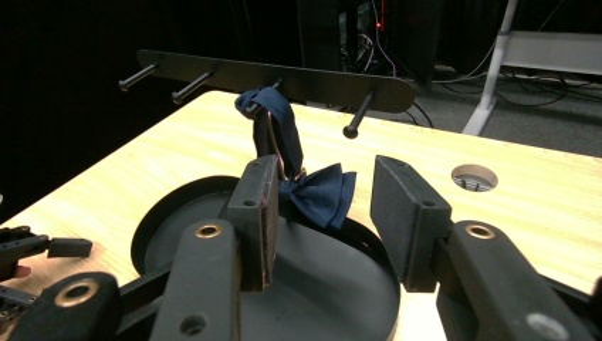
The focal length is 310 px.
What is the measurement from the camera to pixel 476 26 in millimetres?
1640

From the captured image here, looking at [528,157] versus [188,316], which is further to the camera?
[528,157]

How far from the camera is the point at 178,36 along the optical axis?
3.752 feet

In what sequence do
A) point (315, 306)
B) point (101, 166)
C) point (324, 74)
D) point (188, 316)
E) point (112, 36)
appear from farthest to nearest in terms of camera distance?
1. point (112, 36)
2. point (101, 166)
3. point (315, 306)
4. point (324, 74)
5. point (188, 316)

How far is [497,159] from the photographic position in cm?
38.0

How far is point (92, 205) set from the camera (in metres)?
0.441

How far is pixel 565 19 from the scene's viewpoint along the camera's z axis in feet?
4.560

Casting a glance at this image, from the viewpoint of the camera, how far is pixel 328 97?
208mm

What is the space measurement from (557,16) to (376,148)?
5.200 ft

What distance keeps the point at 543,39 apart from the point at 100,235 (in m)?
1.642

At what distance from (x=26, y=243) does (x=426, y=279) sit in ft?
1.327

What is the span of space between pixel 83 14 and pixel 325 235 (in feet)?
3.121

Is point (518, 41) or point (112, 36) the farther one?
point (518, 41)

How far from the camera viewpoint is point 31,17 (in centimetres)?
75.4

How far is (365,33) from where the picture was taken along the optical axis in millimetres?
1814

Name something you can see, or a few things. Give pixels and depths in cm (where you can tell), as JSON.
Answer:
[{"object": "bow tie", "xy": [321, 191]}, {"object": "rack", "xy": [213, 70], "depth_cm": 24.3}]

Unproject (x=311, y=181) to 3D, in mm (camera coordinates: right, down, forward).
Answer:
(10, 8, 260)

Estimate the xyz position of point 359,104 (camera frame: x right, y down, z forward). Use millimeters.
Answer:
(39, -44, 200)
